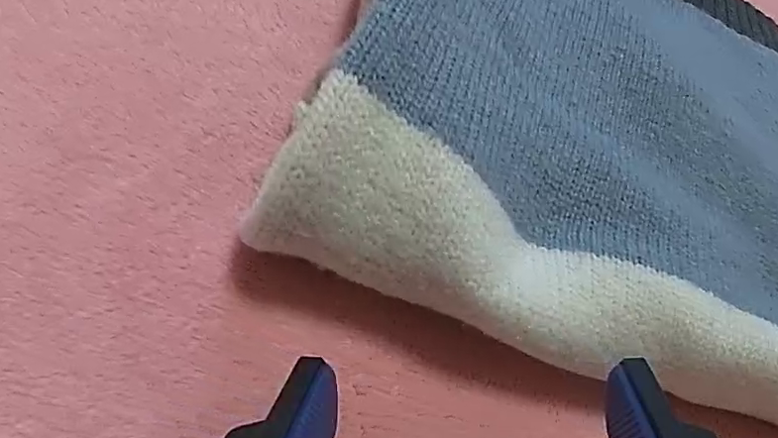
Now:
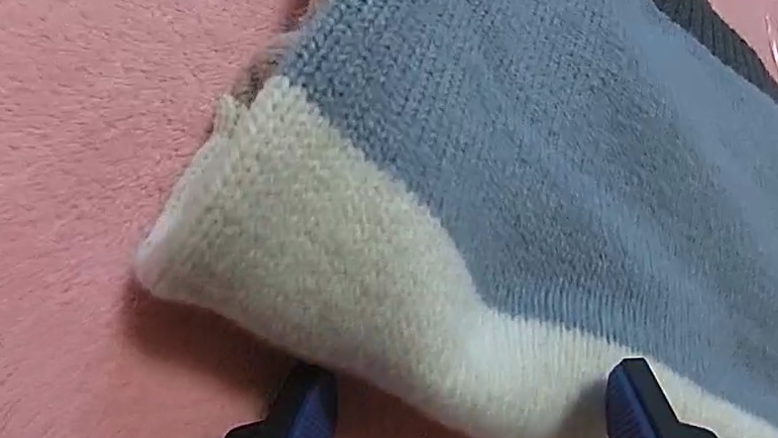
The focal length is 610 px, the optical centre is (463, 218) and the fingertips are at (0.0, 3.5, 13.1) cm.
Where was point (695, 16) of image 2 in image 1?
out of view
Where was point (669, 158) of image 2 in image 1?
[681, 115]
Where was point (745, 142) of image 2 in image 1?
[765, 100]
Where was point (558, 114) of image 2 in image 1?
[575, 88]
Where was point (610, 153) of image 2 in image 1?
[625, 115]
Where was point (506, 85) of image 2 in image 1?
[526, 68]
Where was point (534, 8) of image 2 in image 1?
[546, 5]
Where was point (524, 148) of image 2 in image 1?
[545, 116]
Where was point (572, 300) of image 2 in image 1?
[600, 234]
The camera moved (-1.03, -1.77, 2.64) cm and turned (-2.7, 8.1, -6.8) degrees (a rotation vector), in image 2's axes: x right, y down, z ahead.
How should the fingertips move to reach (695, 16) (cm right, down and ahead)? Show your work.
Same point in image 1: out of view, so can't triangulate
Estimated depth ≈ 24.4 cm
Right of the camera ≈ 10.2 cm
Down from the camera ≈ -8.9 cm
From the fingertips = (right, down, depth) - fingertips = (10.2, -8.9, 24.4) - (0.0, 3.5, 13.1) = (10.2, -12.4, 11.3) cm
Between the fingers? no
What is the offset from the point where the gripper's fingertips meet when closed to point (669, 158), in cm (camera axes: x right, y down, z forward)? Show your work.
Same point in image 1: (681, 115)
Lens distortion: too large to triangulate
Estimated depth ≈ 16.8 cm
Right of the camera ≈ 5.9 cm
Down from the camera ≈ -1.7 cm
From the fingertips = (right, down, depth) - fingertips = (5.9, -1.7, 16.8) - (0.0, 3.5, 13.1) = (5.9, -5.2, 3.7) cm
Between the fingers? no
